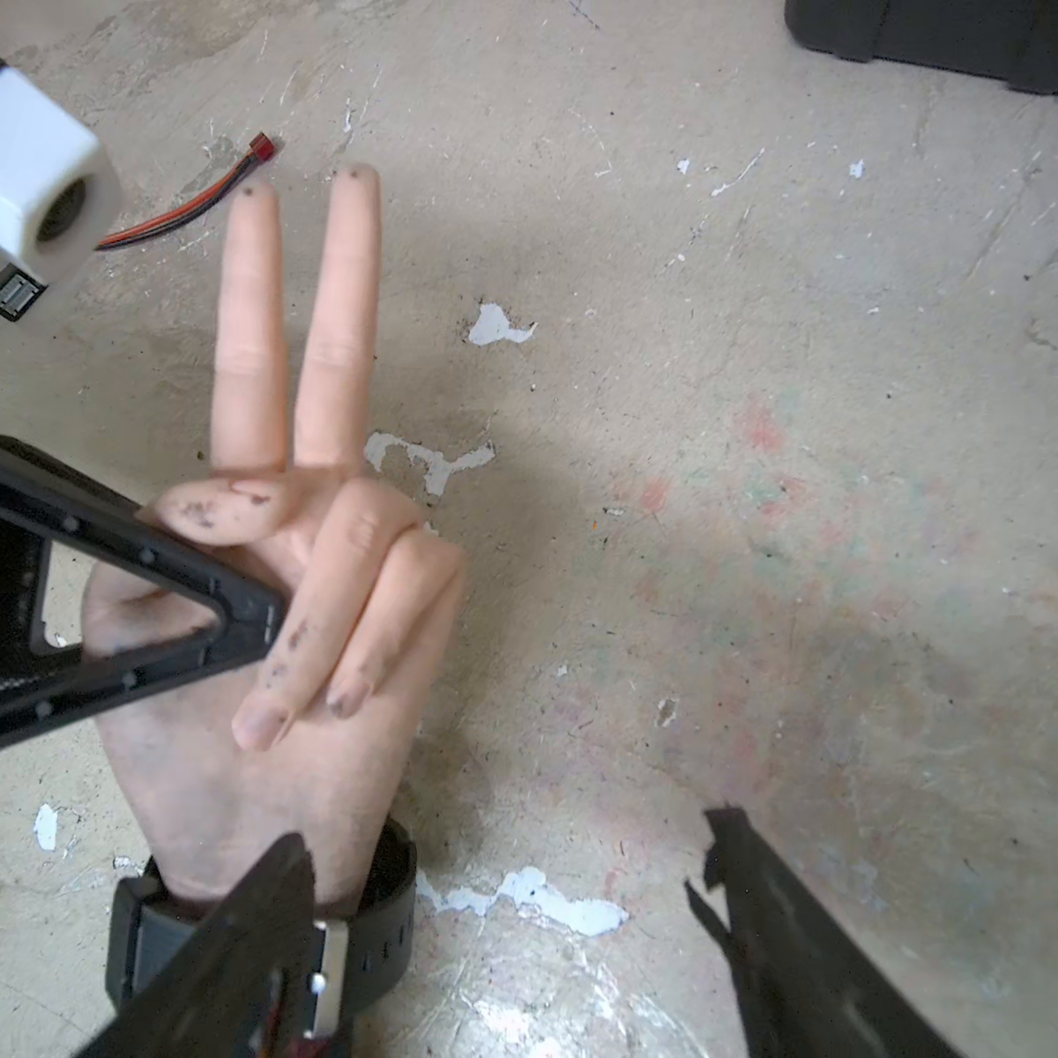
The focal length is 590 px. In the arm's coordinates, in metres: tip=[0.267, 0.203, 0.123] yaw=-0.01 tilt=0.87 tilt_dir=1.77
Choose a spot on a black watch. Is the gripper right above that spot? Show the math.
Black watch: pixel (359, 957)
Going straight down, the gripper lands at: (595, 822)
Error right in the picture ≈ -0.061 m
Error up in the picture ≈ -0.030 m
Picture right, in the arm's axes = (cos(yaw), sin(yaw)) = (cos(-0.01), sin(-0.01)) = (1.000, -0.010)
Picture up, in the arm's axes = (-sin(yaw), cos(yaw)) = (0.010, 1.000)
Move = error right × picture right + error up × picture up = -0.061 × (1.000, -0.010) + (-0.030) × (0.010, 1.000) = (-0.061, -0.029) m
Target = tip + move = (0.267, 0.203) + (-0.061, -0.029) = (0.206, 0.174) m
Length of the move = √((-0.061)² + (-0.029)²) = 0.068 m
Lined up (within 0.02 m)? 0.068 ≥ 0.02, so no
